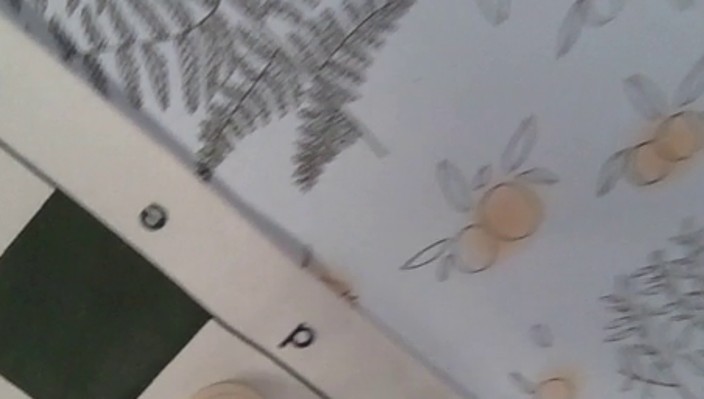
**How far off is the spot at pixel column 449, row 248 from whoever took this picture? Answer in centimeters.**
13.4 cm.

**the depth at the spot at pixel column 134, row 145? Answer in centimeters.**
11.9 cm.

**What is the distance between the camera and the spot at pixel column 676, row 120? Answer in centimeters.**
13.7 cm.

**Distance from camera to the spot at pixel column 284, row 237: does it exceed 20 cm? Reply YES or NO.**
NO.

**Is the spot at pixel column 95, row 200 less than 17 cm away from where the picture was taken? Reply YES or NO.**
YES.

